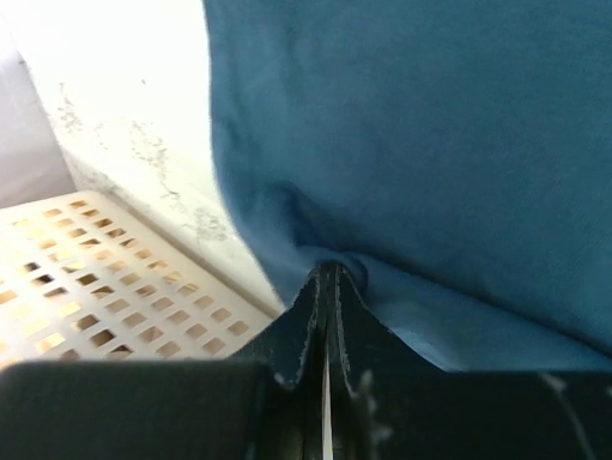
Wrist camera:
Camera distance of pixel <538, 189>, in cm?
10.1cm.
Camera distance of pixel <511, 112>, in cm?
9.5cm.
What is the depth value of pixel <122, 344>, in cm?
18.3cm.
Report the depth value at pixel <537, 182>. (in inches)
3.9in.
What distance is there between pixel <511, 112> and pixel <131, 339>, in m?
0.158m.
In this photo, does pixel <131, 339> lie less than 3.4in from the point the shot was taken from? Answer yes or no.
No.
